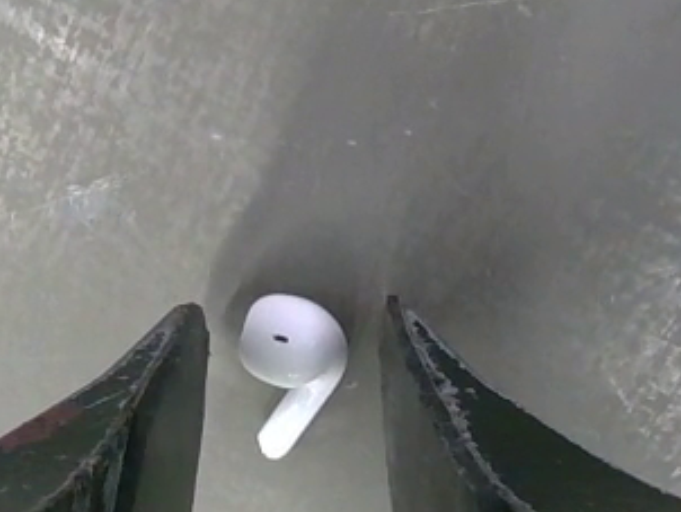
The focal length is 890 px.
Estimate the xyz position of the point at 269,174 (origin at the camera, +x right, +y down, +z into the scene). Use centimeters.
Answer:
(-1.2, -1.4, 14.9)

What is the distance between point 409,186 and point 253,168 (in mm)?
26

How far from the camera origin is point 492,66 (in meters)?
0.137

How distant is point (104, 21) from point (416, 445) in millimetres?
89

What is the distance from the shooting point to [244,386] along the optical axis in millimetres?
162

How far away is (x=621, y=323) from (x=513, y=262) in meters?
0.020

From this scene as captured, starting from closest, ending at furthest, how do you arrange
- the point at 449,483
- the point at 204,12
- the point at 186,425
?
1. the point at 449,483
2. the point at 186,425
3. the point at 204,12

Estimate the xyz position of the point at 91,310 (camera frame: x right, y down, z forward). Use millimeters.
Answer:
(-46, 10, 163)

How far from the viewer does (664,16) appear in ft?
0.428

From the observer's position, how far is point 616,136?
137mm

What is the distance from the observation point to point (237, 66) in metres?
0.144

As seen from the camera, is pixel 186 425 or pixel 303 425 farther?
pixel 303 425

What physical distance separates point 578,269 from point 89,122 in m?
0.086

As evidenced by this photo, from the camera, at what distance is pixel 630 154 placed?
137mm

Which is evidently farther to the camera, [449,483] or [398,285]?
[398,285]

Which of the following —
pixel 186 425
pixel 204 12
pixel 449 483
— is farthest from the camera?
pixel 204 12

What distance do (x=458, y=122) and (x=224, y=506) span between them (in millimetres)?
86

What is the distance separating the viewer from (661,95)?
0.439 ft

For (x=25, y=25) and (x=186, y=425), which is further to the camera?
(x=25, y=25)

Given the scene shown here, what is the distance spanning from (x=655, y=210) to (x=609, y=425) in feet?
0.124

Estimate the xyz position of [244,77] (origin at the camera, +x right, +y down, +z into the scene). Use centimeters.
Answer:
(-1.6, -3.0, 14.5)

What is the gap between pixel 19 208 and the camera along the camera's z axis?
0.159 m

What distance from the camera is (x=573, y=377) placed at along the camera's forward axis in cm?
15.0
